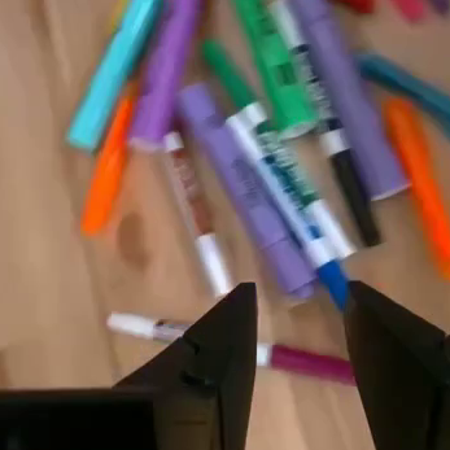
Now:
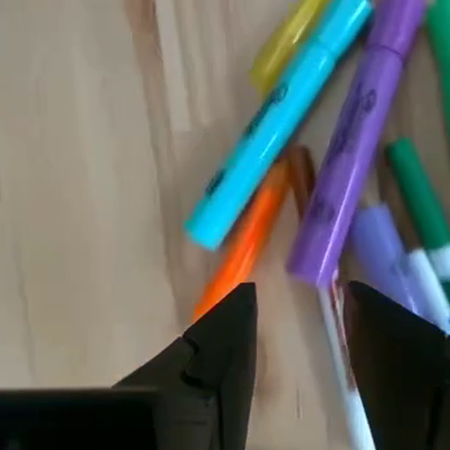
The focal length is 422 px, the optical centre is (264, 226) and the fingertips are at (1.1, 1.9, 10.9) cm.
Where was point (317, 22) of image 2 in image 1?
out of view
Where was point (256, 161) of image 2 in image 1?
[112, 78]
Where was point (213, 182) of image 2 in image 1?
[82, 97]
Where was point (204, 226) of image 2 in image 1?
[79, 129]
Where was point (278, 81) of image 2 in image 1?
[120, 20]
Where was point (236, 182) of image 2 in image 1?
[99, 94]
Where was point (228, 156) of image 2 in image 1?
[92, 78]
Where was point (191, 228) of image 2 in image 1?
[70, 133]
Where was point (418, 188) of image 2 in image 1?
[224, 68]
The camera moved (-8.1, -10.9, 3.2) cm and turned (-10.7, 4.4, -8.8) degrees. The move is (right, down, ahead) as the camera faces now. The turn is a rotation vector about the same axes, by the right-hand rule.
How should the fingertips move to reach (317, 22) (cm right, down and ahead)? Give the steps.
Match in image 1: out of view, so can't triangulate
Depth by eye ≈ 16.6 cm
Right of the camera = (x - centre x) · depth / focal length = (317 - 264) · 16.6 / 422 = 2.1 cm
Down from the camera = (y - centre y) · depth / focal length = (22 - 226) · 16.6 / 422 = -8.0 cm
From the fingertips = (right, down, depth) - fingertips = (2.1, -8.0, 16.6) - (1.1, 1.9, 10.9) = (1.0, -9.9, 5.7) cm
Is that point where the fingertips would close? no
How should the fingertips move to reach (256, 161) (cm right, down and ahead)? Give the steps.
Match in image 1: (112, 78)
Lens distortion: small
Corrected for the turn = (112, 78) rotated by (10.7, -4.4, 8.8) degrees = (92, -52)
Shift in y = -52 - 161 = -213 px
Pixels from centre = -52 - 226 = -278 px
Depth = (focal length · move down - pixels from centre · move ahead) / shift = (422 · (-10.9) - (-278) · 3.2) / (-213) = (-4599.8 - (-889.6)) / (-213) = -3710.2 / (-213) = 17.4 cm
Right of the camera = (x - centre x) · depth / focal length = (256 - 264) · 17.4 / 422 = -0.3 cm
Down from the camera = (y - centre y) · depth / focal length = (161 - 226) · 17.4 / 422 = -2.7 cm
From the fingertips = (right, down, depth) - fingertips = (-0.3, -2.7, 17.4) - (1.1, 1.9, 10.9) = (-1.4, -4.6, 6.5) cm
Is that point where the fingertips would close? no
